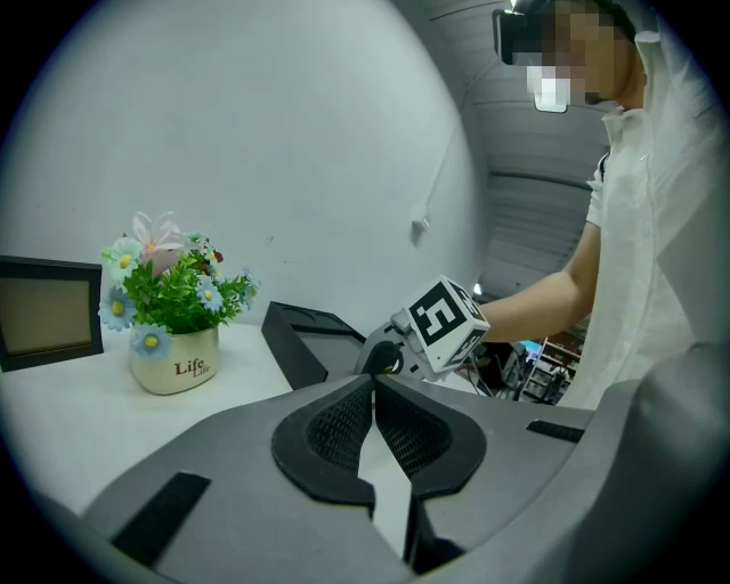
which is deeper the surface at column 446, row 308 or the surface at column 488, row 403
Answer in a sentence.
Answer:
The surface at column 446, row 308 is farther.
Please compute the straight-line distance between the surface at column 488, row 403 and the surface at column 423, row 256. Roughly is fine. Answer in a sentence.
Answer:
They're about 88 centimetres apart.
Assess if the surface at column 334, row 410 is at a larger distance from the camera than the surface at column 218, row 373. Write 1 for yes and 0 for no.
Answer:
0
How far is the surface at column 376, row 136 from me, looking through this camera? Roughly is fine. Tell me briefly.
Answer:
44 centimetres.
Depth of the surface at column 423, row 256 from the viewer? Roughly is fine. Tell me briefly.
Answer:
Maybe 87 centimetres.
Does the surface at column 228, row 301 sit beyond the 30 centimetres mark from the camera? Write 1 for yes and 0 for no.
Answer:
0
